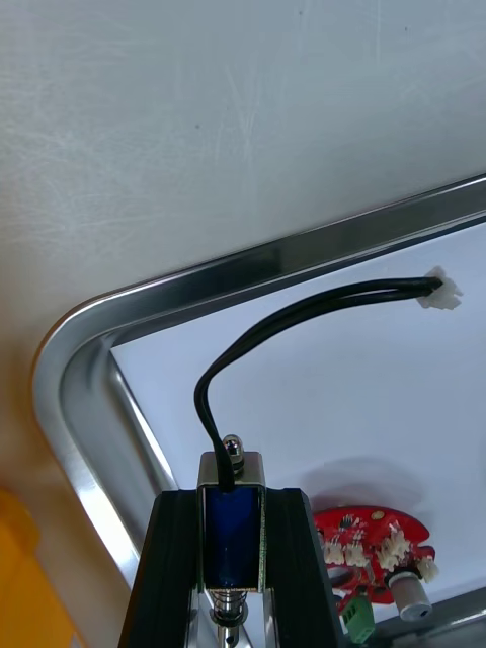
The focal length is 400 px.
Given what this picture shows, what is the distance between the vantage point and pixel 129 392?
0.163 m

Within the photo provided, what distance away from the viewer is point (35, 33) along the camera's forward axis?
0.125 m

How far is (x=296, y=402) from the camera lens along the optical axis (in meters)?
0.174

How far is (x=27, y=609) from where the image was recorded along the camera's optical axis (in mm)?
174

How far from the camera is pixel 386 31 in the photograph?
0.440 feet

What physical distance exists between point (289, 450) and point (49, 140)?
15.7 cm

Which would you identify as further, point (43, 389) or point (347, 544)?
point (347, 544)

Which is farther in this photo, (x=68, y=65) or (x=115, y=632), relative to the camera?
(x=115, y=632)

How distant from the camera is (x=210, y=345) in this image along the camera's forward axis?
16.1 cm

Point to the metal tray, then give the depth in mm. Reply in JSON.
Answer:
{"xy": [92, 334], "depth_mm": 127}

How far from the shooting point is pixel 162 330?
0.157m

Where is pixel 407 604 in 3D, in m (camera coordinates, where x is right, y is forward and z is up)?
(0.083, 0.188, -0.139)

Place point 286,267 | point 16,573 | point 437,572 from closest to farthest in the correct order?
point 286,267 < point 16,573 < point 437,572

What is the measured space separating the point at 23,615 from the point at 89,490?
0.264 ft

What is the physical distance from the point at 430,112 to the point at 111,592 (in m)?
0.260

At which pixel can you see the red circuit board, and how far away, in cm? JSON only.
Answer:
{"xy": [379, 541], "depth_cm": 18.8}

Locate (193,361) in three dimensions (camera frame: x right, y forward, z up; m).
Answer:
(-0.016, 0.163, -0.019)

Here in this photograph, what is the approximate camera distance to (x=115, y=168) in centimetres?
14.0

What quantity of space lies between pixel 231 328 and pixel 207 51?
98mm
